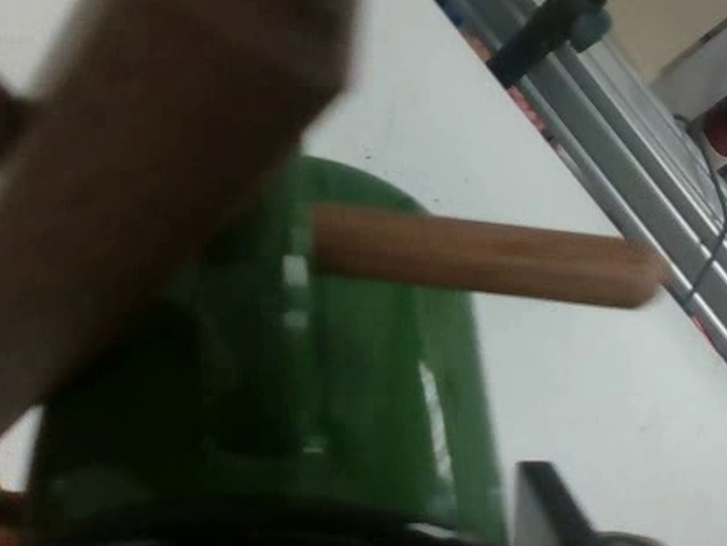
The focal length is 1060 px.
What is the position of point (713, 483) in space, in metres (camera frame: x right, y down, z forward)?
(0.199, 0.120, 0.616)

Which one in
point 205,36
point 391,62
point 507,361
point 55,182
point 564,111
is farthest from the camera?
point 564,111

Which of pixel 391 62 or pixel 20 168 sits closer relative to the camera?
pixel 20 168

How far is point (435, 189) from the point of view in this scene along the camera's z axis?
1.952ft

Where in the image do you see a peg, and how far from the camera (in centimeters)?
(477, 256), 13.2 centimeters

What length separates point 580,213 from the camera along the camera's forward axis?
25.97 inches

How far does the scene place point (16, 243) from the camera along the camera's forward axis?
12.6 centimetres

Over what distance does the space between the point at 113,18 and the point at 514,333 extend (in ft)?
1.632

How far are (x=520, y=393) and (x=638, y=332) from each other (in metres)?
0.116

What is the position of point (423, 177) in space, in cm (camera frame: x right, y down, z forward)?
(3.3, -5.3, 59.4)

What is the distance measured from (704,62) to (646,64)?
0.451 ft

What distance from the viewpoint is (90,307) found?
0.133 m

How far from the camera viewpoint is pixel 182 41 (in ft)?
0.314

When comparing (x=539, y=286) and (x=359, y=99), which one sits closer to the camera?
(x=539, y=286)

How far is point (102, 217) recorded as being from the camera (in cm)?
11.9

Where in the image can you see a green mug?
(282, 400)

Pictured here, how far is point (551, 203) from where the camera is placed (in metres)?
0.648

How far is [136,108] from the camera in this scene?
0.104 metres

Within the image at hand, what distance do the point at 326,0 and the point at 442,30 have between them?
1.909 feet
